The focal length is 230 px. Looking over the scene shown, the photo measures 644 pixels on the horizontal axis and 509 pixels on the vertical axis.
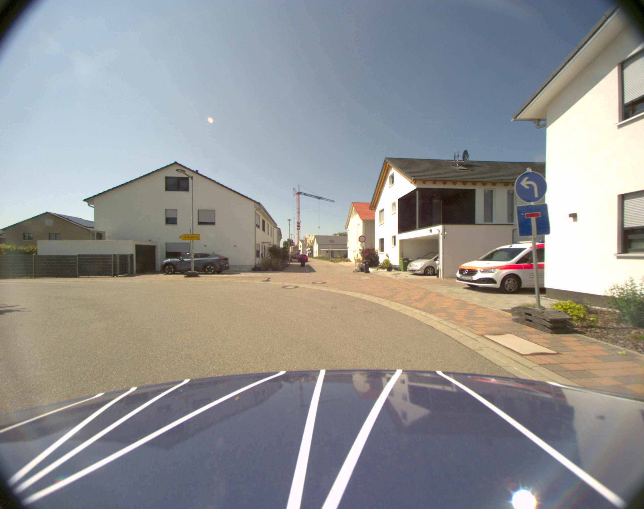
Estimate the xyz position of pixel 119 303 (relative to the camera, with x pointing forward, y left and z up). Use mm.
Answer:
(8094, 7285, -1641)

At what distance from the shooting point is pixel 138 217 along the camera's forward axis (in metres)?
18.8

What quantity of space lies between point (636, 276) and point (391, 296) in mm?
5513

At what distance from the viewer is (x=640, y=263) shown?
15.6 feet

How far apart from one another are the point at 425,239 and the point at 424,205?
3542 millimetres

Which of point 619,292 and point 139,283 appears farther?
point 139,283

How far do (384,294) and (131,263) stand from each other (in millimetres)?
17507

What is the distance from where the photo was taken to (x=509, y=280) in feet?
24.6

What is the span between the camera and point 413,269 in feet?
46.7

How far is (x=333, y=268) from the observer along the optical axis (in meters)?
24.1

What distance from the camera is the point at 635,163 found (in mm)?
4873

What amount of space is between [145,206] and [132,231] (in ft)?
7.50

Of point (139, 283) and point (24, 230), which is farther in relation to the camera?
point (24, 230)

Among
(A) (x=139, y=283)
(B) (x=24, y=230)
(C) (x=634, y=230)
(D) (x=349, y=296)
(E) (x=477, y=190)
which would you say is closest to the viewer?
(C) (x=634, y=230)

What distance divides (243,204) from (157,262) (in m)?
8.55

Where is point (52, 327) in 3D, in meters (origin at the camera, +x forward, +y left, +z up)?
(5.50, 6.58, -1.72)

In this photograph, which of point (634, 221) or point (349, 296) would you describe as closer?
point (634, 221)

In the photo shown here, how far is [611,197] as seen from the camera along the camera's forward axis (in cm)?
527

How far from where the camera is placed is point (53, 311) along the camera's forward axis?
699 cm

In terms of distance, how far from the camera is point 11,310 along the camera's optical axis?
23.6 ft

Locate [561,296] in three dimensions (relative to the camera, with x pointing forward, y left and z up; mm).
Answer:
(6353, -6706, -1118)

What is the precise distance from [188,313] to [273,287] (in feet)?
16.1

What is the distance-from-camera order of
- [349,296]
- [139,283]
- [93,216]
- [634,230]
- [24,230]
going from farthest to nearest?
[24,230]
[93,216]
[139,283]
[349,296]
[634,230]
